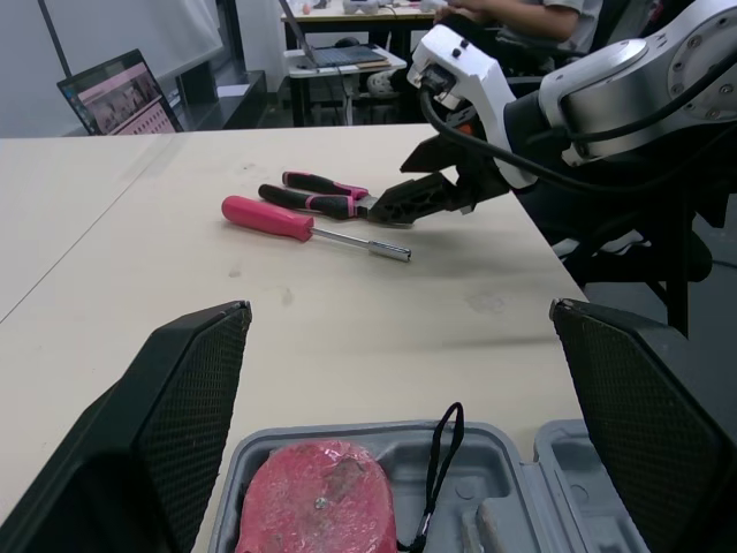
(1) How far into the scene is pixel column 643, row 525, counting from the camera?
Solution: Approx. 2.7 inches.
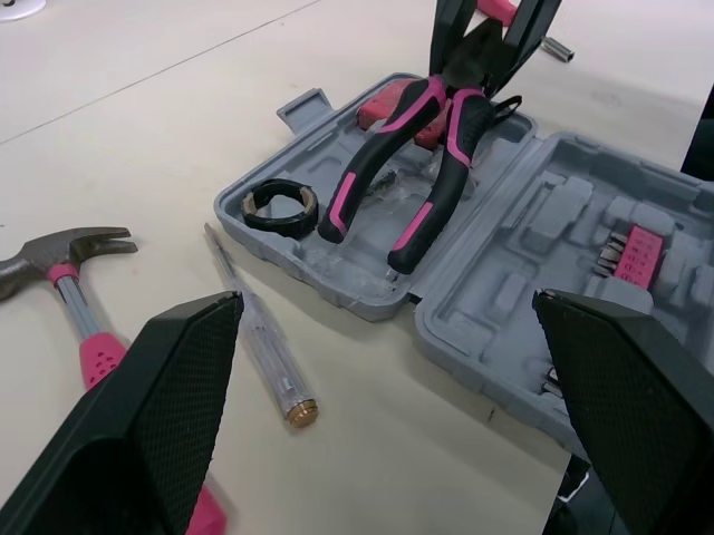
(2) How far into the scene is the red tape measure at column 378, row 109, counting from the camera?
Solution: Approx. 11.9 inches.
